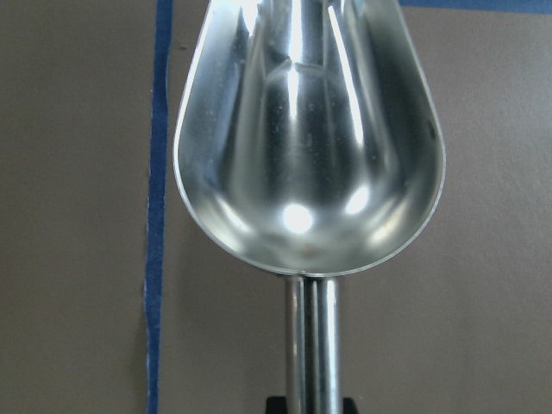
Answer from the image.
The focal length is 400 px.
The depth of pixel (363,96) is 16.0 centimetres.
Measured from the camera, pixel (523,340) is 24.6 centimetres away.
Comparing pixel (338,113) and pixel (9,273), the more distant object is pixel (9,273).
